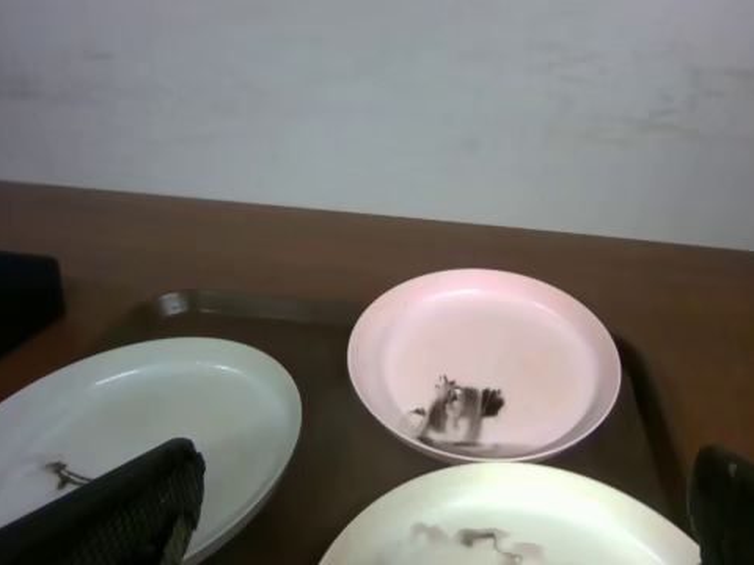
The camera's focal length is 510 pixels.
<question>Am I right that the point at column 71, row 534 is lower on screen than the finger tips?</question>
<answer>Yes.</answer>
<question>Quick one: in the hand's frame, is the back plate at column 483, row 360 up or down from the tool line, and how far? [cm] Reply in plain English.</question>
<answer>It's 13.9 centimetres down.</answer>
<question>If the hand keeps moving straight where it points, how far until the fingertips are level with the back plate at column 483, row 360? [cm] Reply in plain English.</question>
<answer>Estimated 24.7 centimetres.</answer>
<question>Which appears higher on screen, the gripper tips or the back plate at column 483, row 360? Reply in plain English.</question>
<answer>In the picture, the back plate at column 483, row 360 appears higher than the gripper tips.</answer>
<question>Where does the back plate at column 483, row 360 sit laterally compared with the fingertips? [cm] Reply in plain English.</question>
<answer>Just about 2.8 centimetres to the right.</answer>
